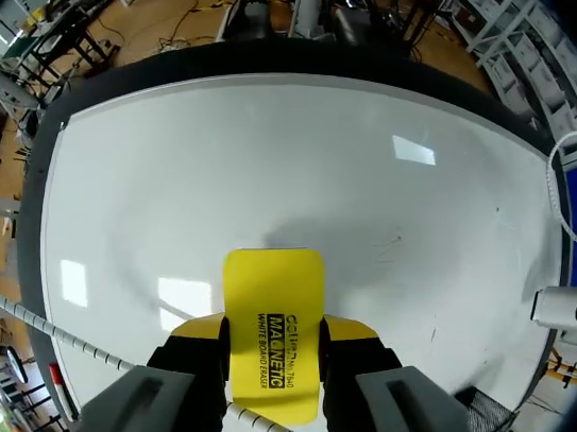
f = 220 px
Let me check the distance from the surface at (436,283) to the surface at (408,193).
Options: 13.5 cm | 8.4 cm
8.4 cm
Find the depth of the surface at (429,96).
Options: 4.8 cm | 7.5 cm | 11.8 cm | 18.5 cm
18.5 cm
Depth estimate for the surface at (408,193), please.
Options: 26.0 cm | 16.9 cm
16.9 cm
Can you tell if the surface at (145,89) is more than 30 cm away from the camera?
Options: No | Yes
No
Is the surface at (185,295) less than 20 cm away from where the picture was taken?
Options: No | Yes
Yes
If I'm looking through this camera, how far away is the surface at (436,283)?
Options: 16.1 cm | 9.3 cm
16.1 cm
